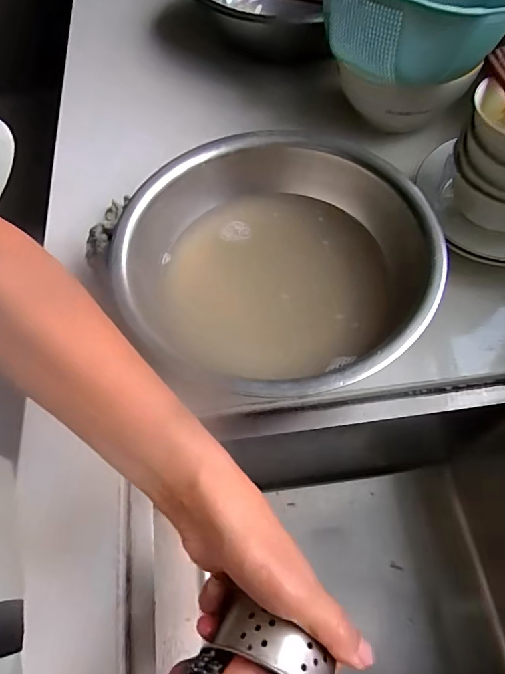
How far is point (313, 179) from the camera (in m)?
0.398
